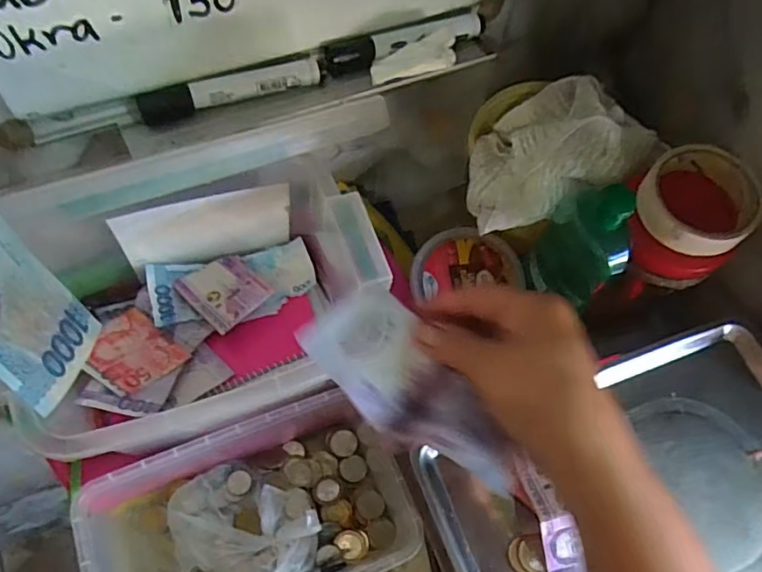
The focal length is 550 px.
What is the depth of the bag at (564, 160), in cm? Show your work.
Edge pixels: (476, 225), (656, 134)
Real span parallel to the image plane ≈ 18.2 cm
Span in the image = √((656 − 476)² + (225 − 134)²) = 202 px
Distance from the camera = focal length × real span / span in the image = 550 × 18.2 / 202 = 49.6 cm
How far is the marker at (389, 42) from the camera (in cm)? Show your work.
Edge pixels: (322, 63), (480, 16)
Real span parallel to the image plane ≈ 13.0 cm
Span in the image = √((480 − 322)² + (63 − 16)²) = 165 px
Distance from the camera = focal length × real span / span in the image = 550 × 13.0 / 165 = 43.3 cm
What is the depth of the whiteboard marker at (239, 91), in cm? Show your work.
Edge pixels: (140, 113), (318, 65)
Real span parallel to the image plane ≈ 13.6 cm
Span in the image = √((318 − 140)² + (113 − 65)²) = 184 px
Distance from the camera = focal length × real span / span in the image = 550 × 13.6 / 184 = 40.7 cm
